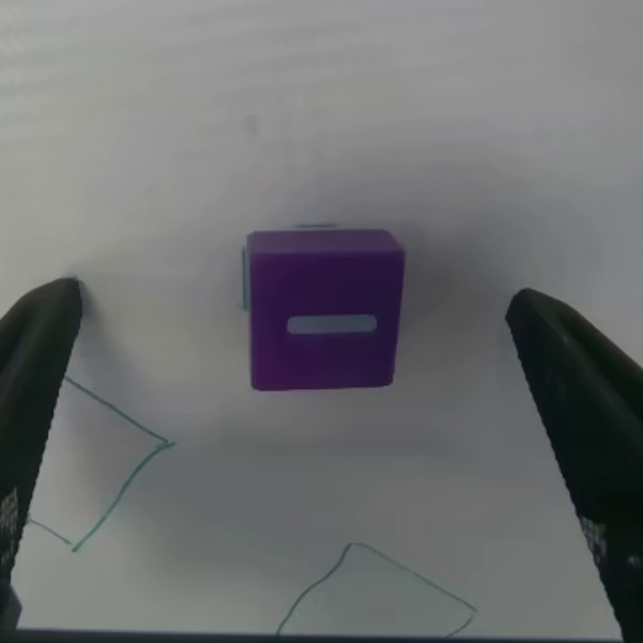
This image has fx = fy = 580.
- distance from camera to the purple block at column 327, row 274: 0.110 metres
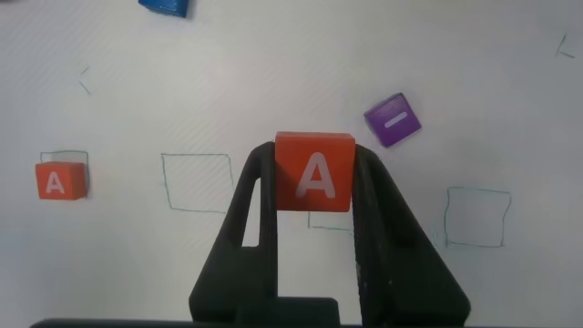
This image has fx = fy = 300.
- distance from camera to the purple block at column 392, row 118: 0.212 metres
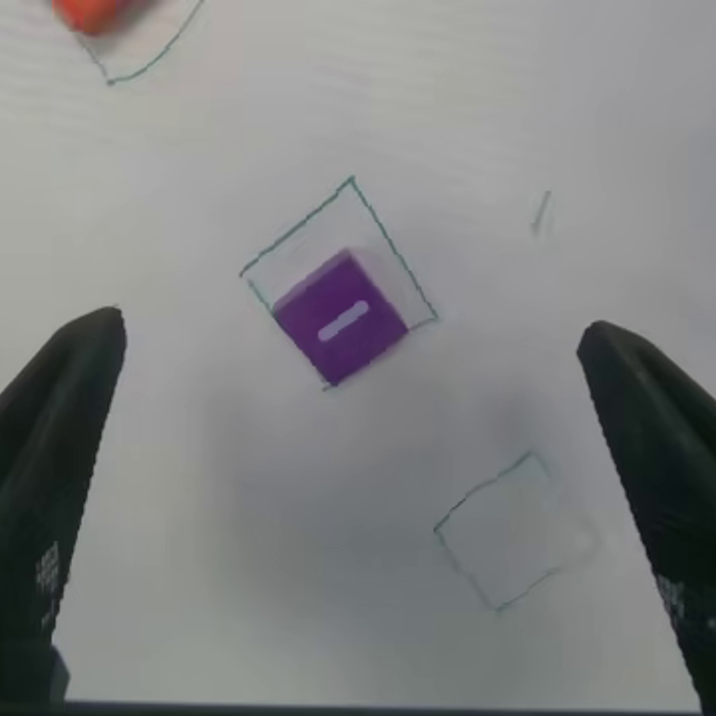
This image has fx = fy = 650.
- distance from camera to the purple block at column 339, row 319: 0.195 metres
